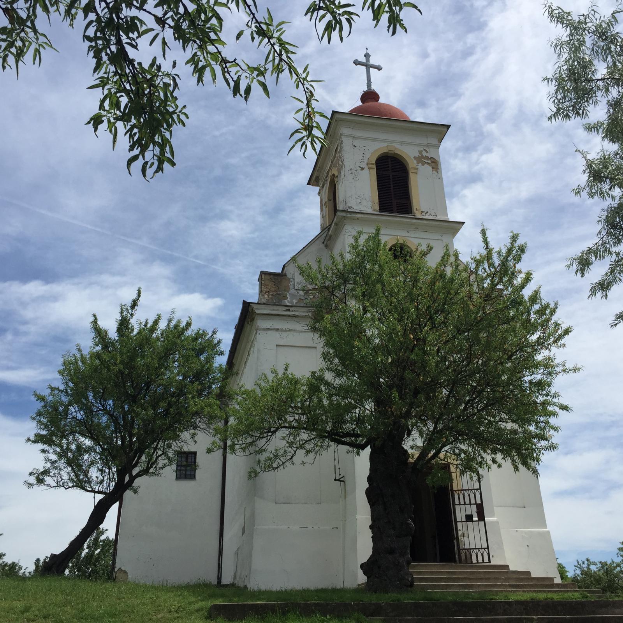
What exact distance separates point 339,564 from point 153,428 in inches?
257

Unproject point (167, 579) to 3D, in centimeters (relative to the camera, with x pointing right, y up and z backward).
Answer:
(-516, -962, -2269)

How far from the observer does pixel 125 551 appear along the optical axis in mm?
22984

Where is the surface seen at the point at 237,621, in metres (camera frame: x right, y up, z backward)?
(-1.01, -4.20, -8.58)

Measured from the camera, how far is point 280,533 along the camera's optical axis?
50.5ft

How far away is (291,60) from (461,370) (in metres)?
7.50

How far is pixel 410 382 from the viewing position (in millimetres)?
11828

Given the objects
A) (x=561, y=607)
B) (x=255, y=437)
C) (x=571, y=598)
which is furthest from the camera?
(x=255, y=437)

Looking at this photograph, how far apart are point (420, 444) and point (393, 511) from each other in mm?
3991

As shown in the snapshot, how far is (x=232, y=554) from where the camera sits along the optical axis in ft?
64.0

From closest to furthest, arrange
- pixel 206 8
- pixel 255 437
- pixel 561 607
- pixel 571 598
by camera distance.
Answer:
1. pixel 206 8
2. pixel 561 607
3. pixel 571 598
4. pixel 255 437

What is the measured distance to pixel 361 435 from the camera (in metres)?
12.2

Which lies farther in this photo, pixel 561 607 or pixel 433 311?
pixel 433 311

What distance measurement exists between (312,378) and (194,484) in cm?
1339

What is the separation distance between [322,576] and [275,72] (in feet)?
41.7

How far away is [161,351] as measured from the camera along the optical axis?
18812mm

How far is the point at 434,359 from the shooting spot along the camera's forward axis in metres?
11.6

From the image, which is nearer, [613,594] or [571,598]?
[571,598]

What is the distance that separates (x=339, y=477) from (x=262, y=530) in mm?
2303

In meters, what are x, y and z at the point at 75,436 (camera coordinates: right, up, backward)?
(-6.99, -3.71, -18.75)

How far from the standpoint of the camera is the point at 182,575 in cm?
2305

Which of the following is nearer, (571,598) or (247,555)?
(571,598)

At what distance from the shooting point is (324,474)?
53.4 ft
